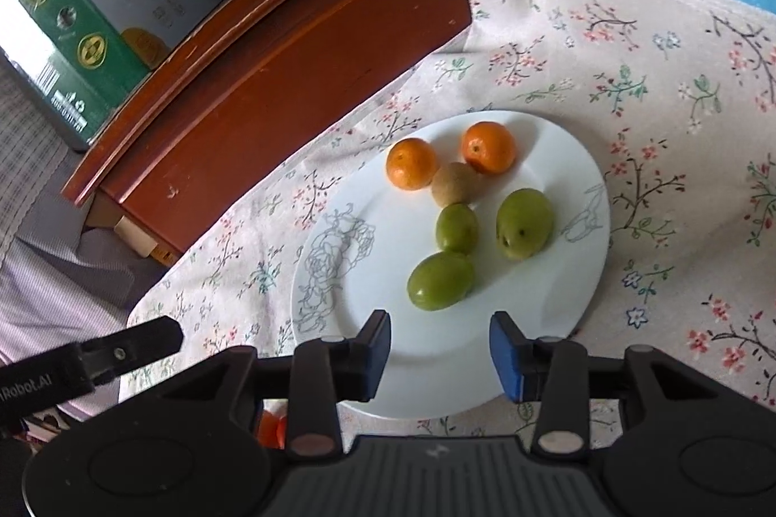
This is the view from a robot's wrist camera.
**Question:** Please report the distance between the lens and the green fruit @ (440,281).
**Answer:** About 20.5 centimetres

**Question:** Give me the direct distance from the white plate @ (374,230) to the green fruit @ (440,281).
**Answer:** About 9.2 centimetres

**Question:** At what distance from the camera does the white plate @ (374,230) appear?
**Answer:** About 28.3 centimetres

